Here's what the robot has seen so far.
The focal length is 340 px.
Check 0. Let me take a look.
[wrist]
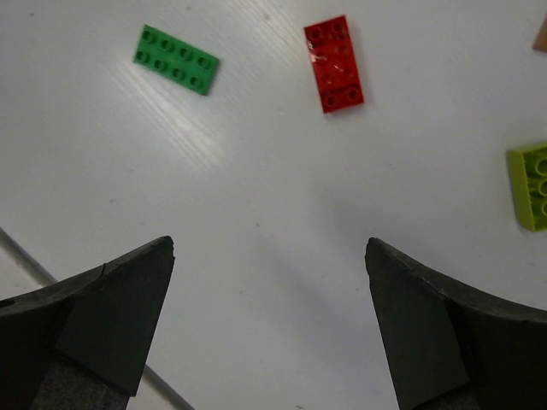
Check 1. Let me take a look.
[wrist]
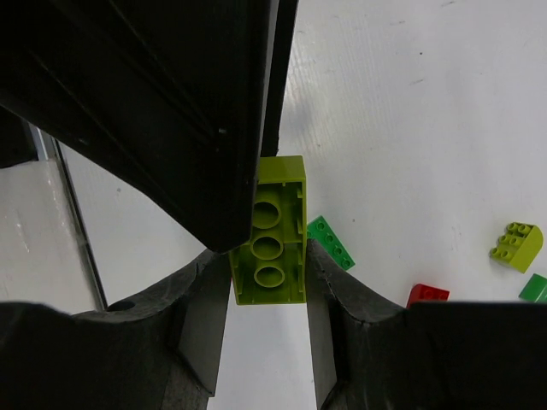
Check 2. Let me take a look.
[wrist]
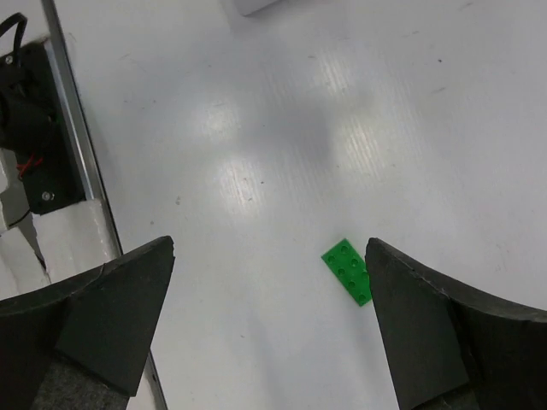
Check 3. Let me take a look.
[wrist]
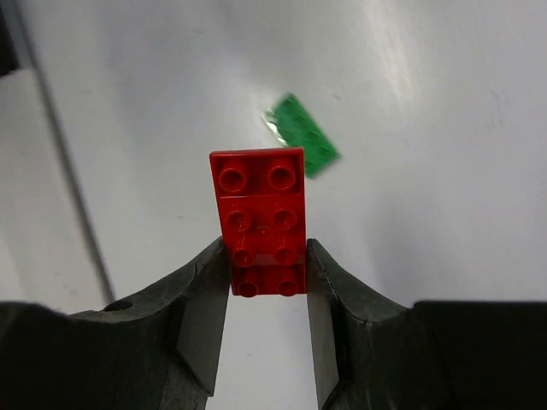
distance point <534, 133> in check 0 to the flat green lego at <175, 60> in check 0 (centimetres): 28.5
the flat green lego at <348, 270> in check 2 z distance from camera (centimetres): 33.7
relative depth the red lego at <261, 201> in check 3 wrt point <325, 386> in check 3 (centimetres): 3.8
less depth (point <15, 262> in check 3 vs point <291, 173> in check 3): point <291, 173> in check 3
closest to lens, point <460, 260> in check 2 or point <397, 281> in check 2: point <397, 281> in check 2
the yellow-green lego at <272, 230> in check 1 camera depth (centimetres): 12.9
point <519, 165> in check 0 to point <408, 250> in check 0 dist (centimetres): 10.4
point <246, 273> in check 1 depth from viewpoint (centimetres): 14.7
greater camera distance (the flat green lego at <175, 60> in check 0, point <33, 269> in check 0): point <33, 269> in check 0
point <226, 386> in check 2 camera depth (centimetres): 36.5
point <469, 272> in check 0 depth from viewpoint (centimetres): 28.5
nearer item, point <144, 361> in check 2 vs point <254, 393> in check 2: point <144, 361> in check 2
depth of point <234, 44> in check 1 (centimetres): 6.4
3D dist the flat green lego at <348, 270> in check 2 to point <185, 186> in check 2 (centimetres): 19.9
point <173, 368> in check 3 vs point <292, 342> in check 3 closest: point <173, 368> in check 3
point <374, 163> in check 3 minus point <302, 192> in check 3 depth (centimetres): 15.6
